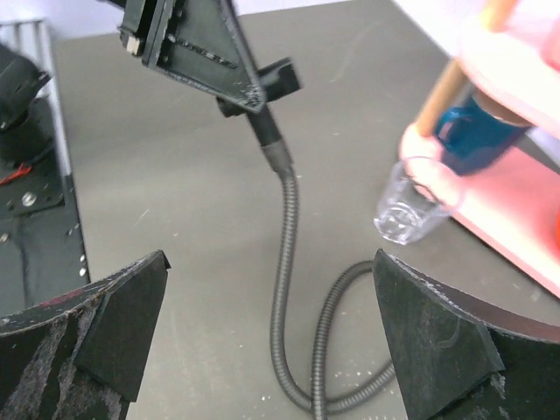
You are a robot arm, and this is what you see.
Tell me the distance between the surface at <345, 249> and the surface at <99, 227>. 304mm
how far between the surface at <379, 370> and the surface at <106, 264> 325mm
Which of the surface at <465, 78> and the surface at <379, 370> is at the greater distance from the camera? the surface at <465, 78>
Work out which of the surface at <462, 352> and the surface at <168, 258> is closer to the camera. the surface at <462, 352>
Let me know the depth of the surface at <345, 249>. 433mm
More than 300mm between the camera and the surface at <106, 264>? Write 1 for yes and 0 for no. 1
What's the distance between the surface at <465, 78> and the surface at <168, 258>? 425mm
